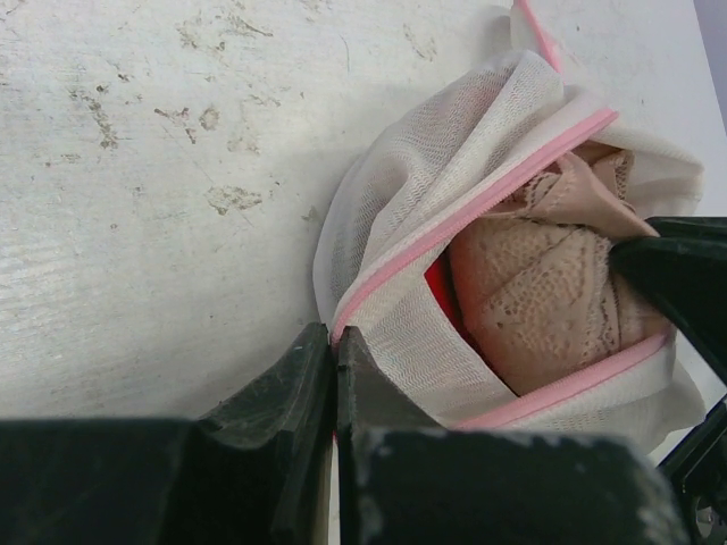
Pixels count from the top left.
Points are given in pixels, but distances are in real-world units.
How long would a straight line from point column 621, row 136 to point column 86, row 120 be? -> 0.187 meters.
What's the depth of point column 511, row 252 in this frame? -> 0.158 meters.
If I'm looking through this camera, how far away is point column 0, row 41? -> 0.149 meters.
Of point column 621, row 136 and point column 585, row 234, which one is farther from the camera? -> Point column 621, row 136.
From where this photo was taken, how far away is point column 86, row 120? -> 0.161 meters.
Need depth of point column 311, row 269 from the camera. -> 0.205 meters.
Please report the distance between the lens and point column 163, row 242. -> 0.169 meters.
